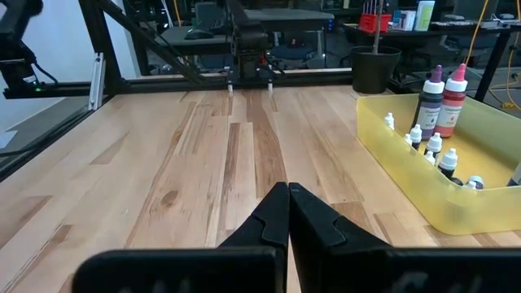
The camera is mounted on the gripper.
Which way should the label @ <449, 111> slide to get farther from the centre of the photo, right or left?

Right.

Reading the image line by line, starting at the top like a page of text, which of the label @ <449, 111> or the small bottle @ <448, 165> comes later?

The small bottle.

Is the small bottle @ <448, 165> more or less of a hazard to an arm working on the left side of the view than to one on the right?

Less.

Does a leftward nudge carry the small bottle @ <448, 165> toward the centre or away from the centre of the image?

Toward the centre.

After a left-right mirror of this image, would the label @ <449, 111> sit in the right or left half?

Left.

